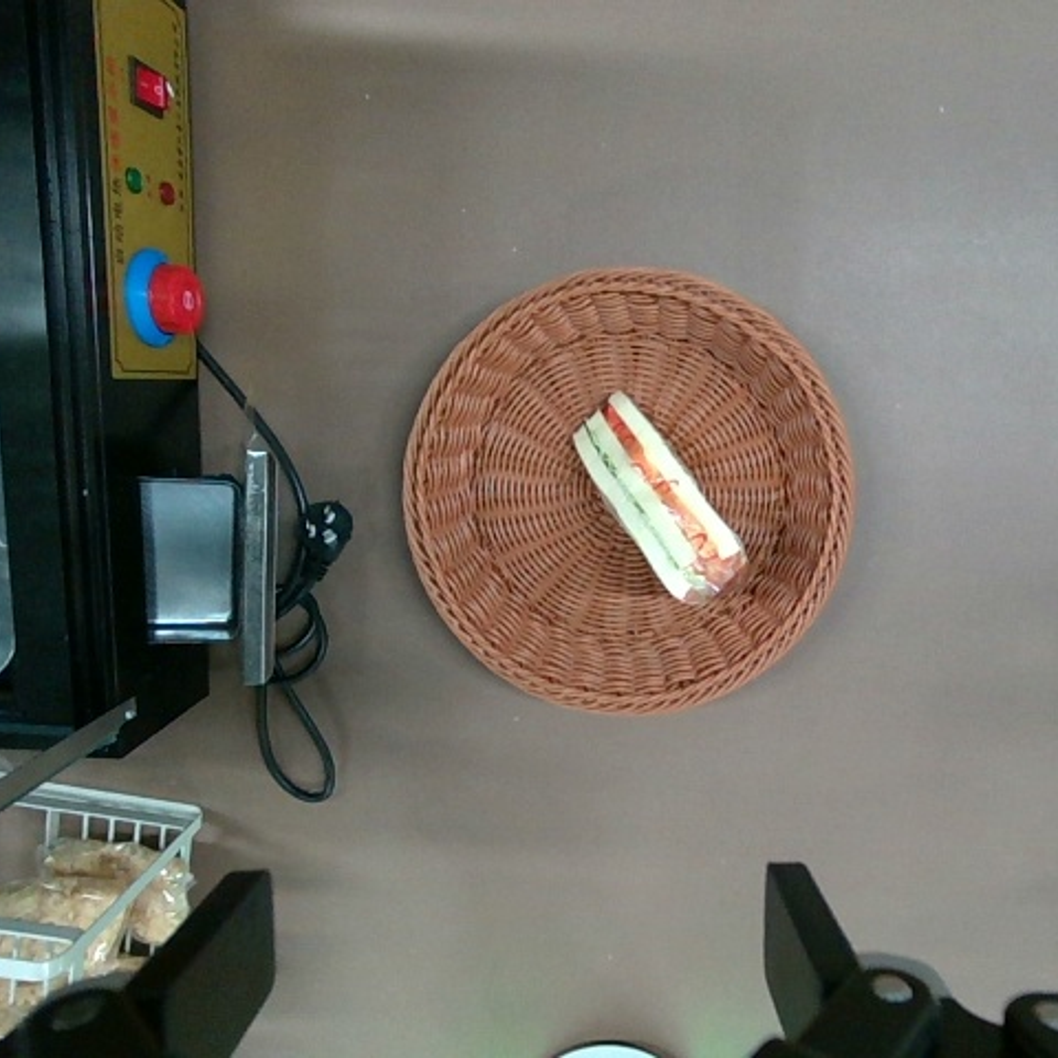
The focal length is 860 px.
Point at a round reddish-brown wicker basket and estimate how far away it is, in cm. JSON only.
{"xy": [508, 397], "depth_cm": 58.1}
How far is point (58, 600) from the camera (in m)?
0.480
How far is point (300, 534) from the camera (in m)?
0.583
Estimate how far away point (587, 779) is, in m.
0.647
